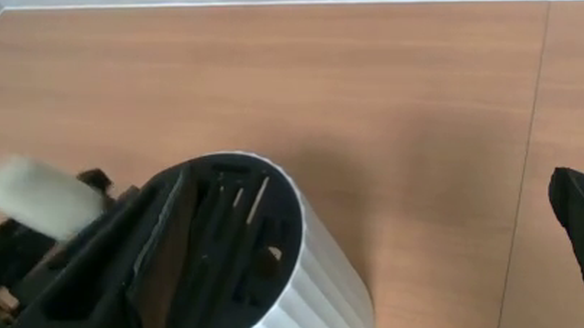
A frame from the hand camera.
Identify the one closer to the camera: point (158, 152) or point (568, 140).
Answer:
point (568, 140)
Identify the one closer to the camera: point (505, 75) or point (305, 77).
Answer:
point (505, 75)
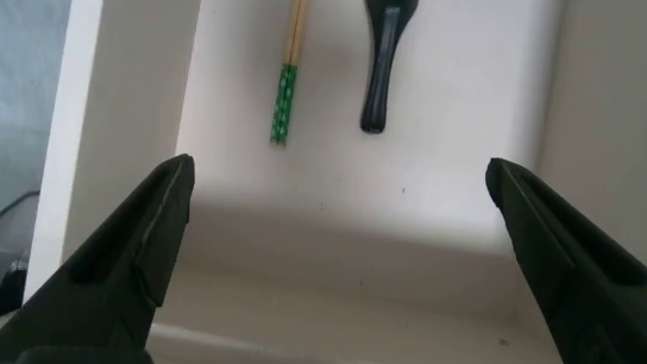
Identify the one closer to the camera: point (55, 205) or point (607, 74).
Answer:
point (55, 205)
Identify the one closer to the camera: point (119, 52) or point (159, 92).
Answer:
point (119, 52)
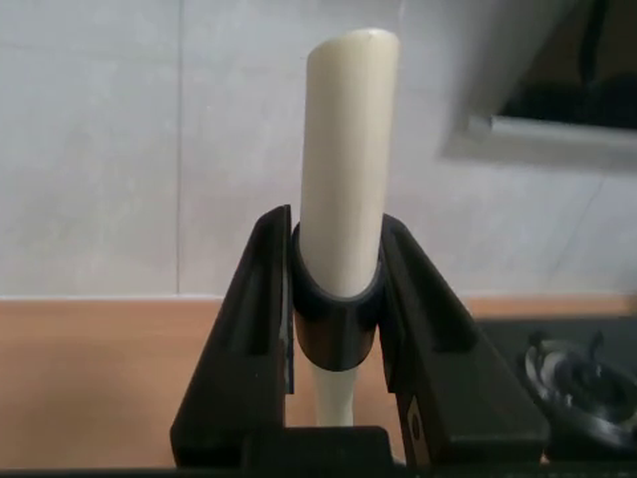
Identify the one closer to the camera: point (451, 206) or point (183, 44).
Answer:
point (183, 44)
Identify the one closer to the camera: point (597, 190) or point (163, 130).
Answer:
point (163, 130)
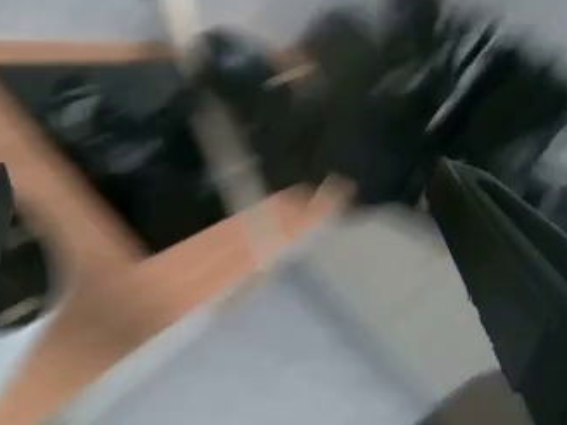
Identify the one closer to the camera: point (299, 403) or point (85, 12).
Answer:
point (85, 12)
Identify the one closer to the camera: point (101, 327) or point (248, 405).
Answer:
point (101, 327)
